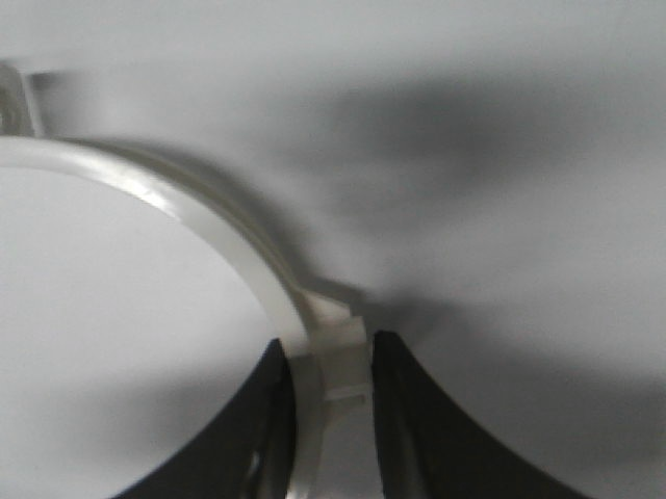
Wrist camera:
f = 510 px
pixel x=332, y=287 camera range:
5.2in
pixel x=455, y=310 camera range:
5.2in
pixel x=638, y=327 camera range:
5.2in
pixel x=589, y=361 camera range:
5.2in
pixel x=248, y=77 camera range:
4.9in
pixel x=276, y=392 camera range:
3.5in
